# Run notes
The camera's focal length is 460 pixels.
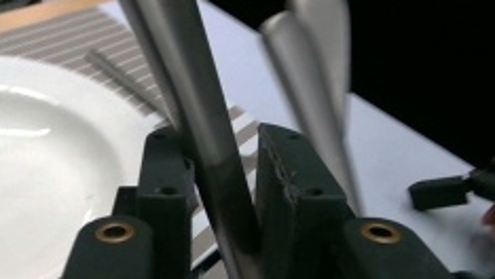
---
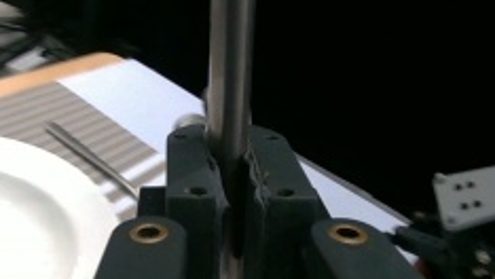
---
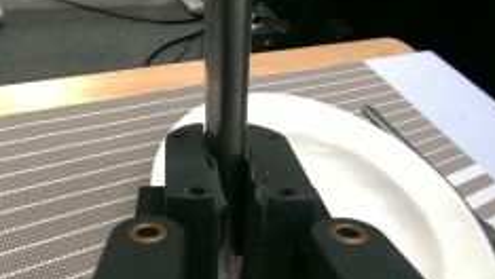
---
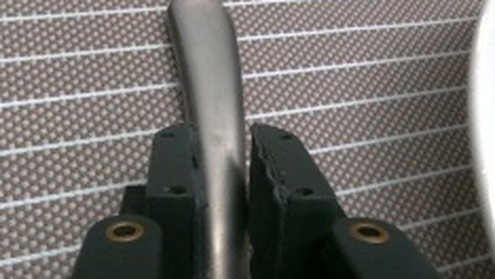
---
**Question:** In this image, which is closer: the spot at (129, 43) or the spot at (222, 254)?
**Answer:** spot at (222, 254)

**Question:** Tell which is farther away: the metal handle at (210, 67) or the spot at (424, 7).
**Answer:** spot at (424, 7)

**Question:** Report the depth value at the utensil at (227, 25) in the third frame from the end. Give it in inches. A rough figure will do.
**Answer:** 4

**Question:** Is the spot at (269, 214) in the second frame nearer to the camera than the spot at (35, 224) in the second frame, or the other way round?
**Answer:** spot at (269, 214) in the second frame

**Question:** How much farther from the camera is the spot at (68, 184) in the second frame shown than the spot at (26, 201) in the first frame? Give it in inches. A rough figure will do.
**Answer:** 2

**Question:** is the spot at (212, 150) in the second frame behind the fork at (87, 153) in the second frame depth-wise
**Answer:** No.

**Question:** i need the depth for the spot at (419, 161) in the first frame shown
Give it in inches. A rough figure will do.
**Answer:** 17

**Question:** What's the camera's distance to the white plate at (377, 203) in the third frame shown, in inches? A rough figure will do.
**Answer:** 13

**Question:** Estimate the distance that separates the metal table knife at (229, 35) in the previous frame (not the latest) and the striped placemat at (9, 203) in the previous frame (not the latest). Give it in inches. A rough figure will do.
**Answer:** 8

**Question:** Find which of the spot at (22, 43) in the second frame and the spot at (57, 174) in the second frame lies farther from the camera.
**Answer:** spot at (22, 43) in the second frame

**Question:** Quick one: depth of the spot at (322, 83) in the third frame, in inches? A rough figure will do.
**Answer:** 17

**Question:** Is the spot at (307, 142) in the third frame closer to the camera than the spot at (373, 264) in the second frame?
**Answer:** No.

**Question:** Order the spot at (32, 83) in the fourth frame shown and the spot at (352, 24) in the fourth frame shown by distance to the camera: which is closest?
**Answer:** spot at (32, 83) in the fourth frame shown

